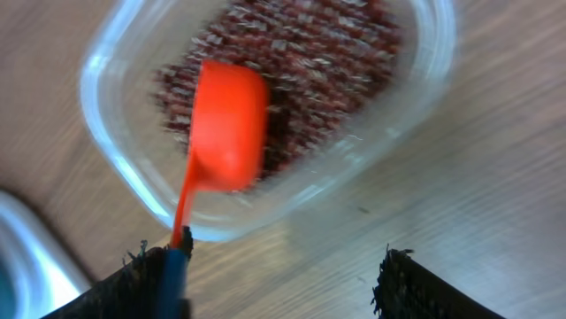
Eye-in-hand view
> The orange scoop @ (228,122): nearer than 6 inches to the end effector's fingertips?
Yes
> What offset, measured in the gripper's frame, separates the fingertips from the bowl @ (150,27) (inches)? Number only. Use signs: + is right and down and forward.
-2.4, -2.8, 3.0
